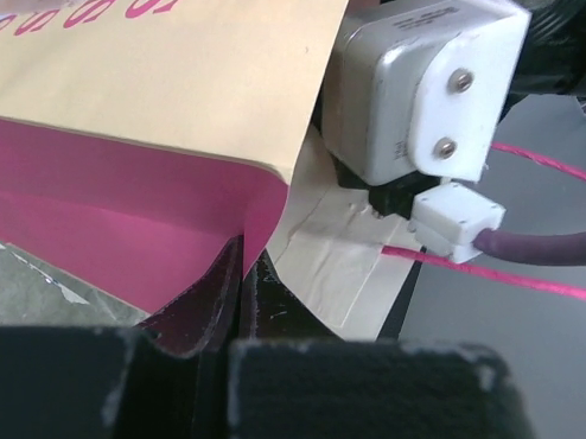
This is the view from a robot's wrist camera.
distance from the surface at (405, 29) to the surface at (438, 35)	0.8 centimeters
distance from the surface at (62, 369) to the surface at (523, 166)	63.4 centimeters
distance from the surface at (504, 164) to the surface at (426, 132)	50.6 centimeters
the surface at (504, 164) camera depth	56.9 centimeters
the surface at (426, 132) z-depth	11.7 centimeters
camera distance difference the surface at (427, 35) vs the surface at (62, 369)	7.3 centimeters
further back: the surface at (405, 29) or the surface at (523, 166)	the surface at (523, 166)
